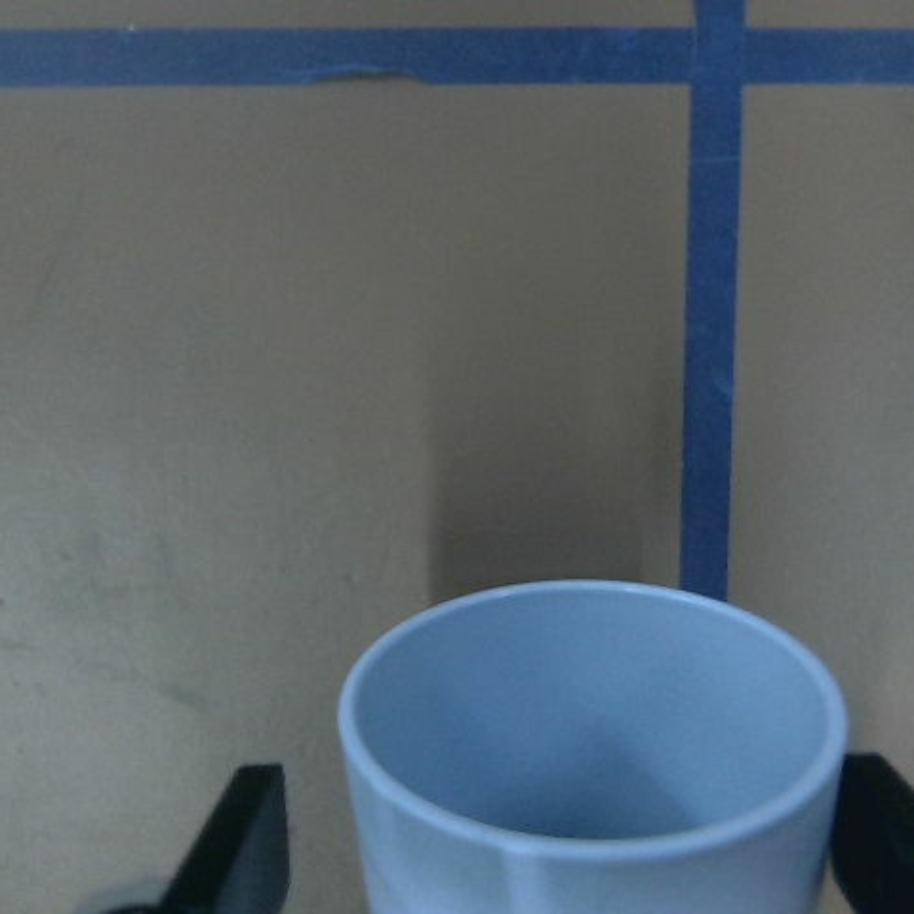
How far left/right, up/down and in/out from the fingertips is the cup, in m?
right: 0.004 m, then up: 0.000 m, then forward: 0.013 m
